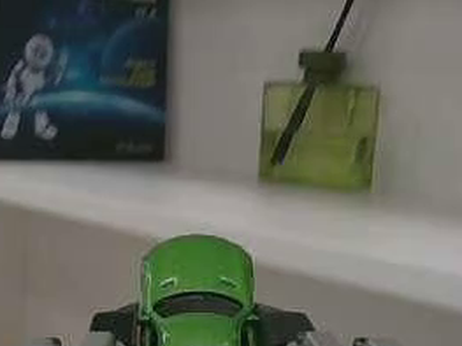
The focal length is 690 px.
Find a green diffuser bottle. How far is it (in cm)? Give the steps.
Location: (318, 120)
Edge pixels: (261, 113), (377, 124)
Size in pixels = √((377 - 261)² + (124 - 113)²) = 117 px
Actual size ≈ 9.9 cm
Distance from the camera = focal length × actual size / size in pixels = 690 × 9.9 / 117 = 58.4 cm
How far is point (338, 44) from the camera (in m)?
0.608
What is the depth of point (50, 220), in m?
0.894
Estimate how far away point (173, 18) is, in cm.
72.8
